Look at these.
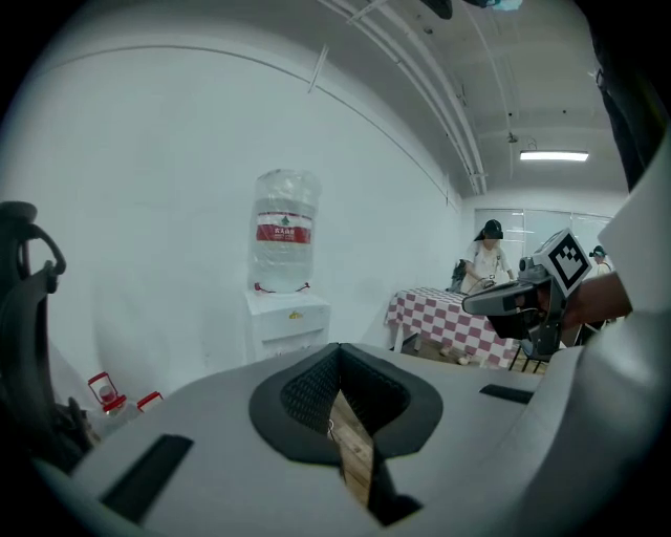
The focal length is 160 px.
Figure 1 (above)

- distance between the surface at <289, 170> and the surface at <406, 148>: 56.7 in
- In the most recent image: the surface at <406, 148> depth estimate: 49.8 in
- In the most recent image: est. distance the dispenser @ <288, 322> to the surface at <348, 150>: 40.5 in
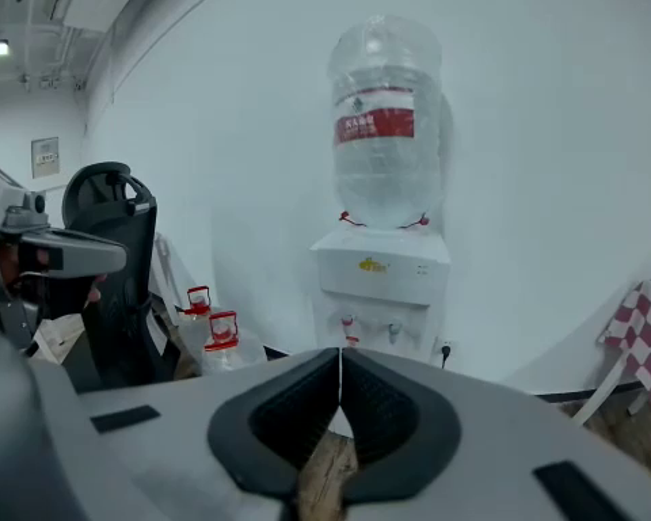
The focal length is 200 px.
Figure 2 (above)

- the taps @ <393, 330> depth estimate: 18.2 in
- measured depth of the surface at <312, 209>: 27.4 in
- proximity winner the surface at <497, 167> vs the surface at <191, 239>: The surface at <497, 167>
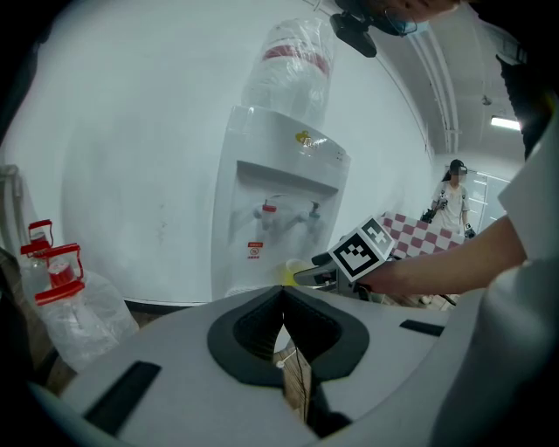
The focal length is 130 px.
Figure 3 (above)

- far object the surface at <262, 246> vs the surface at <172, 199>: The surface at <172, 199>
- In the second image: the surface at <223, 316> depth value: 28.8 in
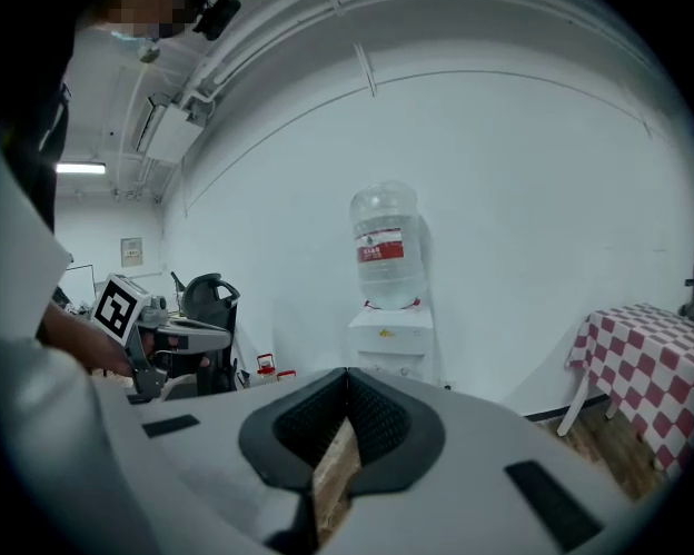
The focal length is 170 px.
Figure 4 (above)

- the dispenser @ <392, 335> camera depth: 20.4 in
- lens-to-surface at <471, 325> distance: 25.4 in
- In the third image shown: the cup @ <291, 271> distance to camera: 12.2 in
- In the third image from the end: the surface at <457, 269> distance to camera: 22.6 in
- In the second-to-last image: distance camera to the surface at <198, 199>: 15.9 in
